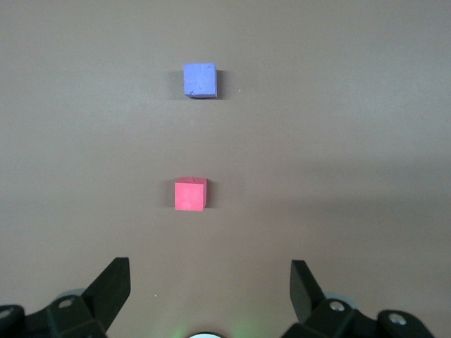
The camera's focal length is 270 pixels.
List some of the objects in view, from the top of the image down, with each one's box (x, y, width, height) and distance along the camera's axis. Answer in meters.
- blue cube: [183, 63, 35, 36], 0.531 m
- pink cube: [175, 177, 32, 34], 0.568 m

